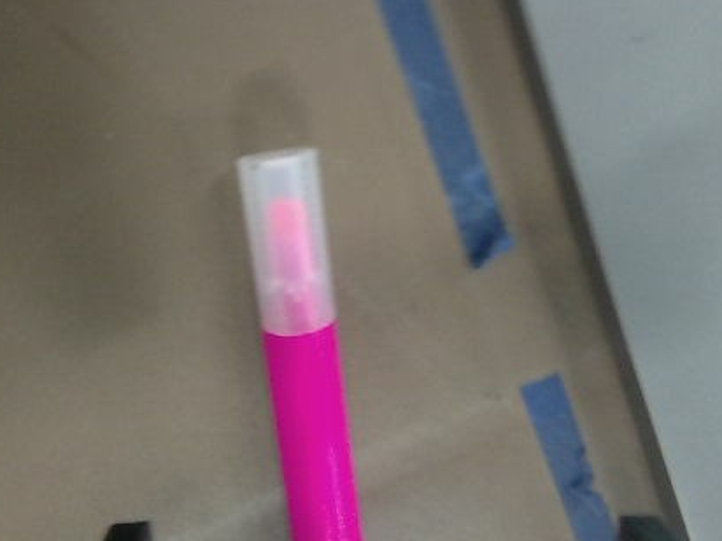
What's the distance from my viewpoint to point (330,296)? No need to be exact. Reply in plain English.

169 mm from the camera.

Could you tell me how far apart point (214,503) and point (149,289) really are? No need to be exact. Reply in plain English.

About 52 mm, straight-line.

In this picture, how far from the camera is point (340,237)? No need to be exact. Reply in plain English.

Maybe 173 mm.

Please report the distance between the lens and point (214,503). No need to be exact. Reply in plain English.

The depth is 183 mm.

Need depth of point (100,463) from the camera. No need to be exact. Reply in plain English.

Approximately 176 mm.

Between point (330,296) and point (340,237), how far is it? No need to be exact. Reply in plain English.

Straight line: 14 mm.

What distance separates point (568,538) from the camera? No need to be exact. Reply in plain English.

140 mm, roughly.

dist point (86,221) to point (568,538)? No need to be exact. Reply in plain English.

About 108 mm, straight-line.

